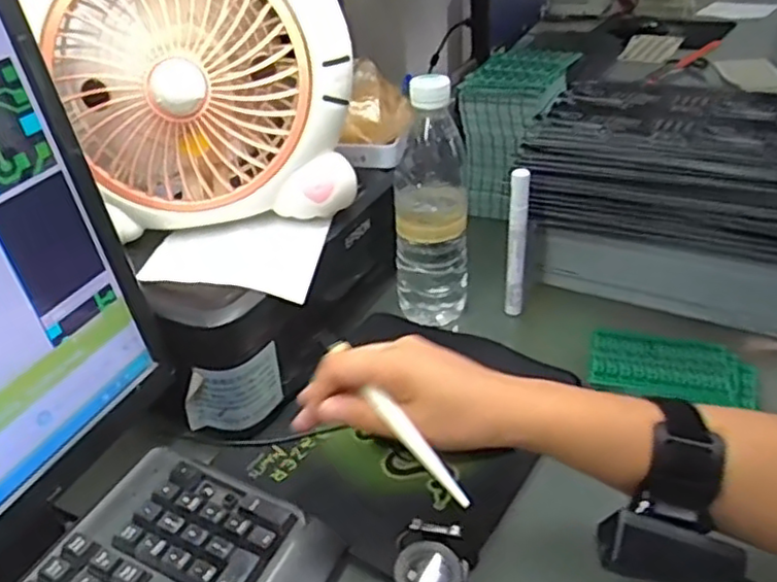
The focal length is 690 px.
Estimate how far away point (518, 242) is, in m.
0.614
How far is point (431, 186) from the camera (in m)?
0.591
